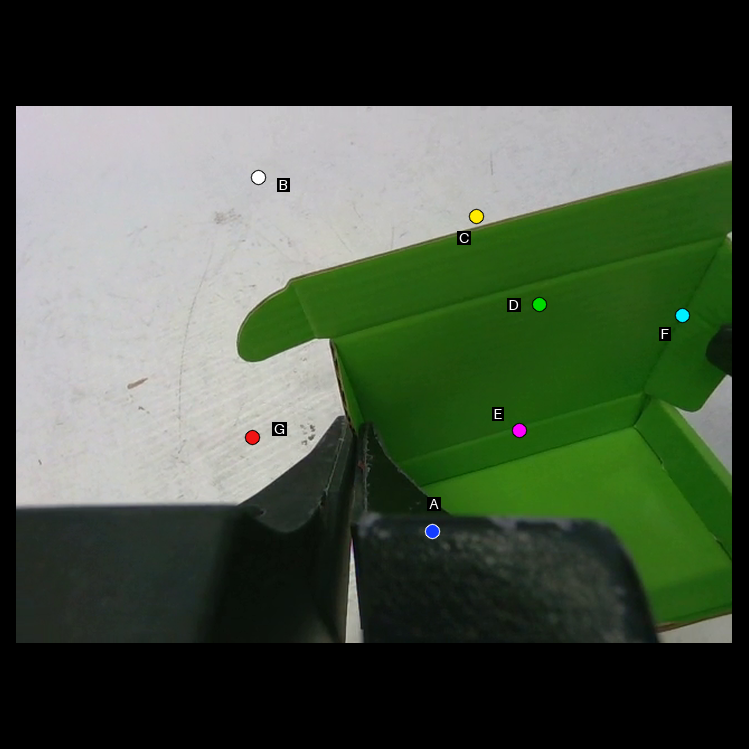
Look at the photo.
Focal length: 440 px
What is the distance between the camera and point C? About 27.8cm.
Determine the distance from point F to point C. About 16.1cm.
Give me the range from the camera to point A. About 3.2cm.
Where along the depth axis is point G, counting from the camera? About 23.4cm.
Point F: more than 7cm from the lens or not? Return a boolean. True
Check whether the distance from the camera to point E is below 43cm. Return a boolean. True
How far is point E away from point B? About 26.1cm.
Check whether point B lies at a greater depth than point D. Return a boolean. True
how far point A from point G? About 21.4cm.
